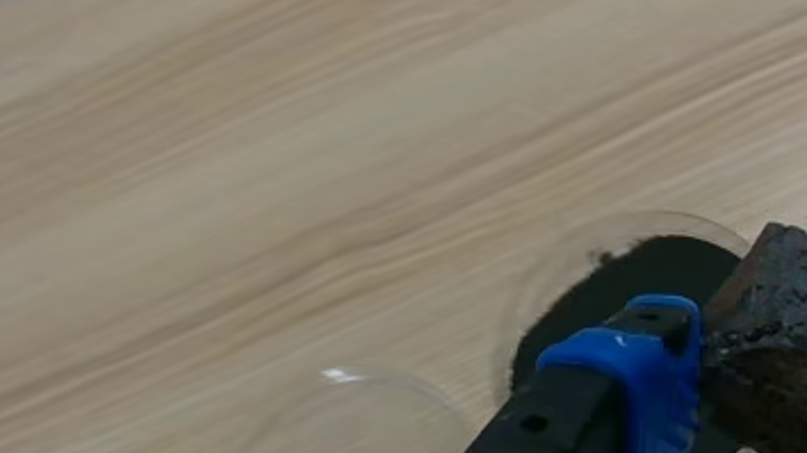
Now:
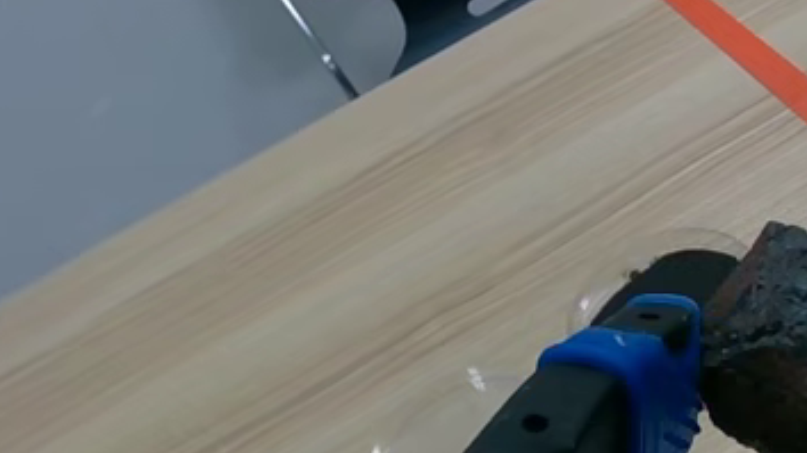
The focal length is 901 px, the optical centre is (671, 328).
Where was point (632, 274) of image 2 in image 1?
[604, 257]
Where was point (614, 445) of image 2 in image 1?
on the gripper
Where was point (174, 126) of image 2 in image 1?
out of view
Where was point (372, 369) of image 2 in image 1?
[241, 322]
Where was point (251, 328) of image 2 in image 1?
[99, 216]
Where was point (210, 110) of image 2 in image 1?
out of view
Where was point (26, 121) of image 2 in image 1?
out of view
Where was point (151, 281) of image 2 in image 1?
out of view
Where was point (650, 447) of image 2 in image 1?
on the gripper
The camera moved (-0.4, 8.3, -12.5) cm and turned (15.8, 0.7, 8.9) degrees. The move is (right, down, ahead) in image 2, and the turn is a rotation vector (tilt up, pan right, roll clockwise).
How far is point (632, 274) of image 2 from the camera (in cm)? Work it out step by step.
In image 1: (604, 257)
Lens distortion: small
Corrected for the turn = (604, 257) rotated by (-15.8, -0.7, -8.9) degrees = (601, 519)
Shift in y = 519 - 274 = 245 px
Pixels from centre = 519 - 328 = 191 px
Depth = (focal length * move down - pixels from centre * move ahead) / shift = (901 * 8.3 - 191 * (-12.5)) / 245 = (7478.3 - (-2387.5)) / 245 = 9865.8 / 245 = 40.3 cm
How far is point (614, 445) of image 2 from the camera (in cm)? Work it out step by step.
In image 1: it moves with the camera, so can't triangulate
Depth by eye ≈ 11.2 cm
